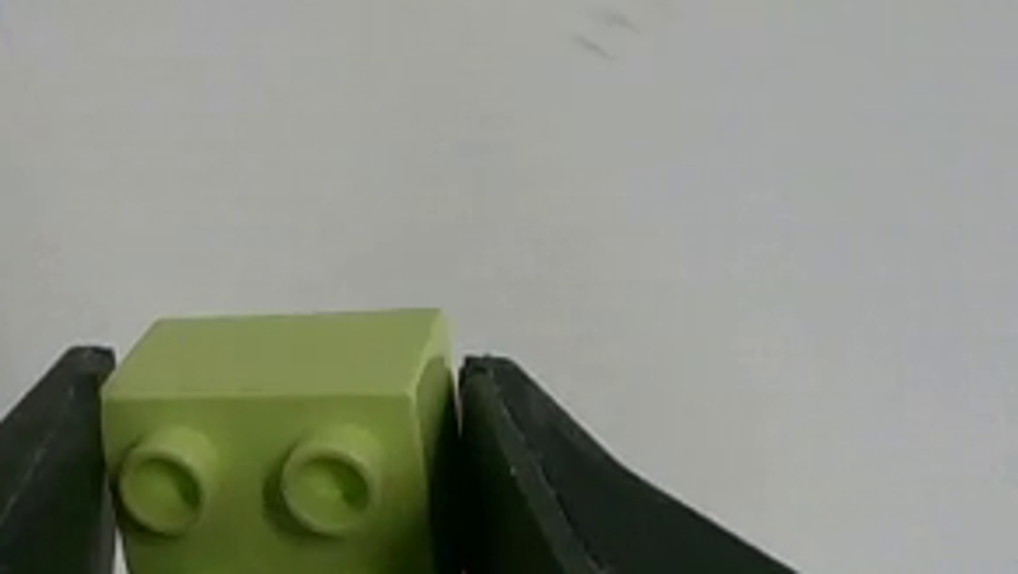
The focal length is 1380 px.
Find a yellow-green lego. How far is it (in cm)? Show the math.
Pixel: (271, 446)
Opposite edges: (121, 522), (433, 519)
Size in the image = √((433 - 121)² + (522 - 519)²) = 312 px
Actual size ≈ 2.8 cm
Depth = focal length × actual size / size in the image = 1380 × 2.8 / 312 = 12.4 cm
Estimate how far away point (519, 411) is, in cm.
12.2
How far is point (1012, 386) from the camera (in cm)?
44.8
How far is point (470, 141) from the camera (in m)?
0.46
